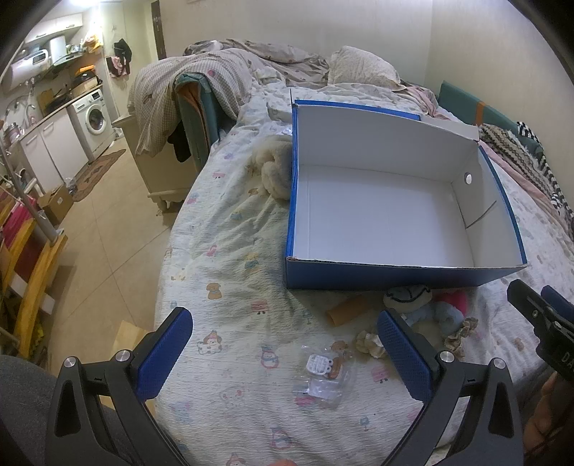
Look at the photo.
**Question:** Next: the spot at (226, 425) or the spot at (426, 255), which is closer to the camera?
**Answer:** spot at (226, 425)

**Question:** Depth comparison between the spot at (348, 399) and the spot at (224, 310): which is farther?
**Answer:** spot at (224, 310)

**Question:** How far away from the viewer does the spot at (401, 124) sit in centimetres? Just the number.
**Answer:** 26.2

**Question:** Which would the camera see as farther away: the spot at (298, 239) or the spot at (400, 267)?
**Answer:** spot at (298, 239)

